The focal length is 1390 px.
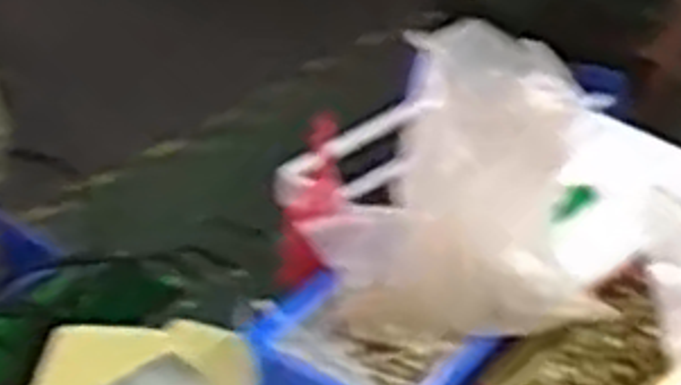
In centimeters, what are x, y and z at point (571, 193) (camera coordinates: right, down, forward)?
(21.1, 0.1, 126.0)

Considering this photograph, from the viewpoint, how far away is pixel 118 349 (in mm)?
1082

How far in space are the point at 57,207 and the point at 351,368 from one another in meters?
1.616

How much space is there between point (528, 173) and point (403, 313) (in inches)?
5.90

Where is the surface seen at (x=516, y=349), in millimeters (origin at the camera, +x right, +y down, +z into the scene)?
(130, 116, 1012)

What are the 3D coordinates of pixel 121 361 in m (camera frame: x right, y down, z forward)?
(-0.166, 0.128, 1.077)

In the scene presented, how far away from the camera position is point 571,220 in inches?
48.18

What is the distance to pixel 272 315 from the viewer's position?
3.484 ft

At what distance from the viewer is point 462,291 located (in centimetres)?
101.8

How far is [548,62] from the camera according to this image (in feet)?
3.325

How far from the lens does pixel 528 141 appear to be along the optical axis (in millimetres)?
955

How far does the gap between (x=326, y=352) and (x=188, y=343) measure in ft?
0.464

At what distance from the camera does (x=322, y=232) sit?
1029 mm

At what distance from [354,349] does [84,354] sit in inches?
8.19

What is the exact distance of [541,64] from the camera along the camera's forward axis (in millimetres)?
1012

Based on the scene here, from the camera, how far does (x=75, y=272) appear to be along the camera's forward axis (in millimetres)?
1767

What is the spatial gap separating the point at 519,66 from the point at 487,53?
0.026 metres
